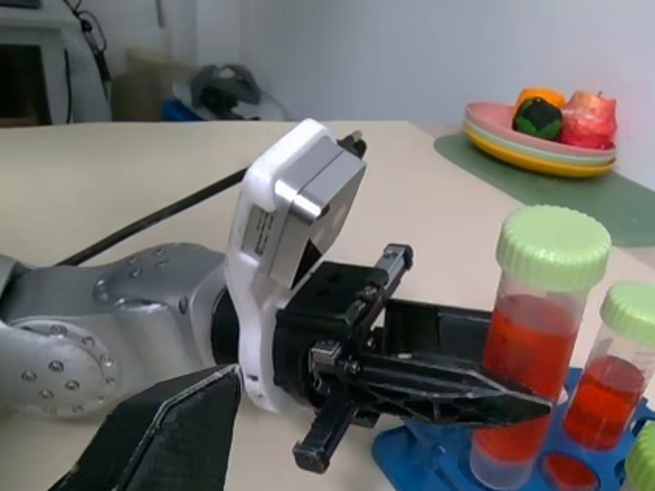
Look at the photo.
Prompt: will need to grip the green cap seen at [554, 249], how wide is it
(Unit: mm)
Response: roughly 35 millimetres

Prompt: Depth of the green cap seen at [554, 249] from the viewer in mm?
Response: roughly 194 millimetres

